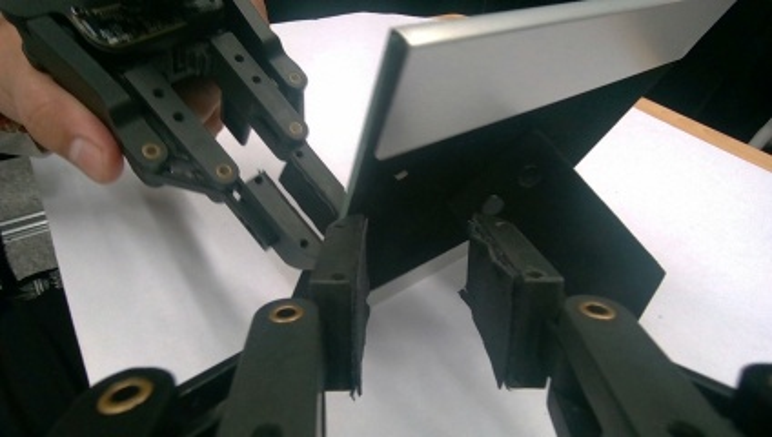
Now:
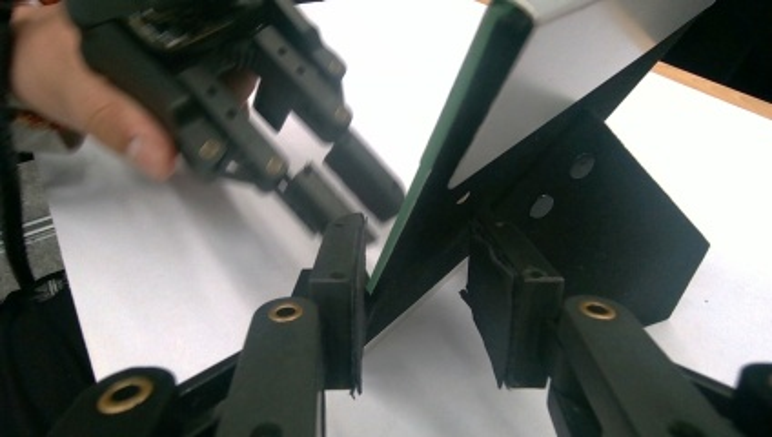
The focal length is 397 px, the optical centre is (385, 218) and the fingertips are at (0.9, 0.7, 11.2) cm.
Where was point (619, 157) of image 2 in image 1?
[567, 174]
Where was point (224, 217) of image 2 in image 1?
[191, 232]
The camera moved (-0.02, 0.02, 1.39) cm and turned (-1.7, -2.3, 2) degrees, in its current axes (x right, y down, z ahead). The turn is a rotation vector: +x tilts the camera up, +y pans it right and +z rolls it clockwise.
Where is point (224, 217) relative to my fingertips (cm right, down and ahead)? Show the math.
Same point in image 1: (191, 232)
Lens distortion: too large to triangulate
Depth by eye ≈ 22.4 cm
Right of the camera = (x - centre x) × depth / focal length = (224 - 385) × 22.4 / 397 = -9.1 cm
Down from the camera = (y - centre y) × depth / focal length = (217 - 218) × 22.4 / 397 = -0.1 cm
Offset = (right, down, depth) - fingertips = (-9.1, -0.1, 22.4) - (0.9, 0.7, 11.2) = (-10.0, -0.8, 11.2) cm
Would the fingertips close on that exact spot? no
